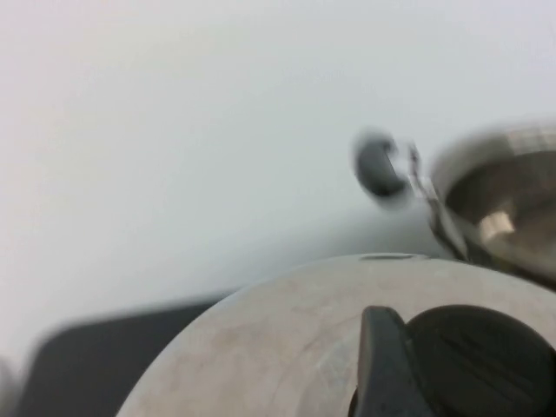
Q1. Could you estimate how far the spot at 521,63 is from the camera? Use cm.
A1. 46.2 centimetres.

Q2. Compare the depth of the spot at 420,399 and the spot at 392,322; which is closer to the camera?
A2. The spot at 420,399.

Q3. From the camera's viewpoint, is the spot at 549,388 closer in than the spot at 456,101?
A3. Yes.

